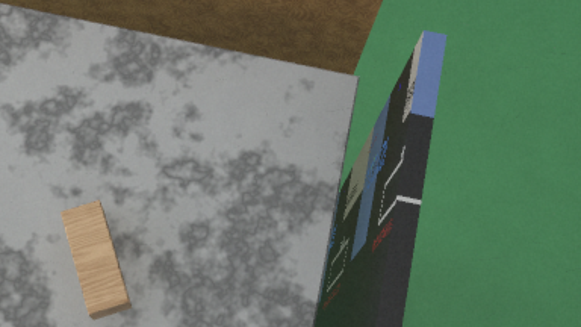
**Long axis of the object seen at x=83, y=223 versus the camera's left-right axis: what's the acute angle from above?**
71°

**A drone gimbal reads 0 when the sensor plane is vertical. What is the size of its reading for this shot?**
73°

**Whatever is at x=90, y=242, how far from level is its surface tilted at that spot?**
0°

